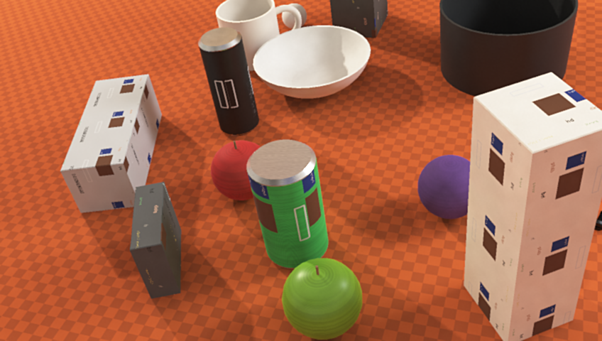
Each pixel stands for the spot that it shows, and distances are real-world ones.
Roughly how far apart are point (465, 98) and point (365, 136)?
0.147 metres

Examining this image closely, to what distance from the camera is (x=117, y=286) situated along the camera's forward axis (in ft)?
2.222

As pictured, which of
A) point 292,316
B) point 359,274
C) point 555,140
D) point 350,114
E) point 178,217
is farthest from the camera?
point 350,114

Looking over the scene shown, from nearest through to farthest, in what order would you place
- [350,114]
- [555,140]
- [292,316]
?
[555,140]
[292,316]
[350,114]

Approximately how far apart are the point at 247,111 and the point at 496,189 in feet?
1.346

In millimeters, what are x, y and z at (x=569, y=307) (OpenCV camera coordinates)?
(232, 119, 561)

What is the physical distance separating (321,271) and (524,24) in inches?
21.72

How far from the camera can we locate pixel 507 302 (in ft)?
1.756

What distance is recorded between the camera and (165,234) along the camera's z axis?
0.639 meters

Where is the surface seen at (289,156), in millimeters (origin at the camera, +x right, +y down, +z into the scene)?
(-11, -13, 609)

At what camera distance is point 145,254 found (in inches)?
24.29

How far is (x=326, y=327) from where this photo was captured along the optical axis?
558mm

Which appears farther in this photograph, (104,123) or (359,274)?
(104,123)

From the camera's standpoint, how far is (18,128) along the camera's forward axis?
93.1 centimetres

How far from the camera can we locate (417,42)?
969mm

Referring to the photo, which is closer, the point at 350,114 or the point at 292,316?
the point at 292,316

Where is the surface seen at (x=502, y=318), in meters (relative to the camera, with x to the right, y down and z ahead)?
(0.173, 0.127, 0.556)

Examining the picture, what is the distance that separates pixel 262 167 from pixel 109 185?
0.235m

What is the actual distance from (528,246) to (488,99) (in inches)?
4.52

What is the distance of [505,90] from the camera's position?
1.573ft

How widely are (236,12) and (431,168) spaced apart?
1.538 ft

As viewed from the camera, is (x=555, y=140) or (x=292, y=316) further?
(x=292, y=316)

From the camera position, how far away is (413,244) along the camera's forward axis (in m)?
0.668
